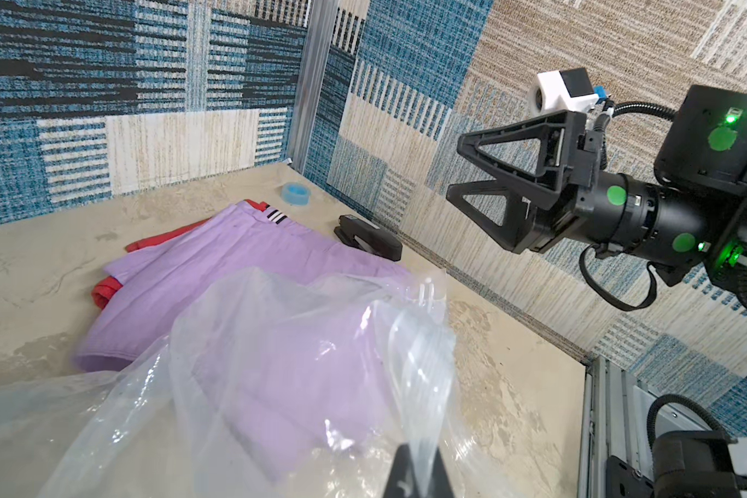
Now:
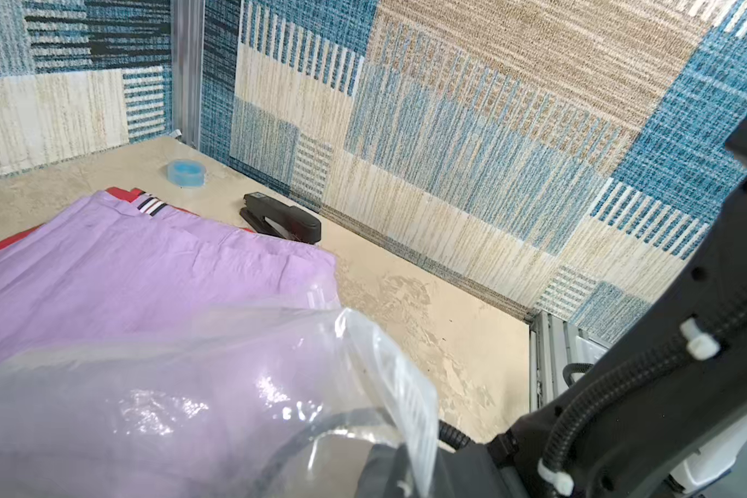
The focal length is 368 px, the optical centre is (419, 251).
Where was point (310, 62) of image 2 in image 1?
[405, 110]
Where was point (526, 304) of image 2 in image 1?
[584, 347]
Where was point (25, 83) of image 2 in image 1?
[198, 117]
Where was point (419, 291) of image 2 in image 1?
[481, 317]
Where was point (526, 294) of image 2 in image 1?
[584, 337]
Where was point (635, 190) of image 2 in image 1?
hidden
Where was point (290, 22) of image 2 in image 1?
[392, 78]
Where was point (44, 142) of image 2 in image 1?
[199, 161]
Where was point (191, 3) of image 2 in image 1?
[316, 60]
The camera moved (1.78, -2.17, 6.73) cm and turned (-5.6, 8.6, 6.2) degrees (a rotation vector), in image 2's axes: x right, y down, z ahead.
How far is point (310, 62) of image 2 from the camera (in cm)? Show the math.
Same point in image 1: (405, 110)
Lens distortion: small, but non-square pixels can throw off triangulation
Depth ≈ 60.0 cm
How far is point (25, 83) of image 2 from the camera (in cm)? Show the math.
Same point in image 1: (198, 117)
Lens distortion: small, but non-square pixels can throw off triangulation
Depth ≈ 46.3 cm
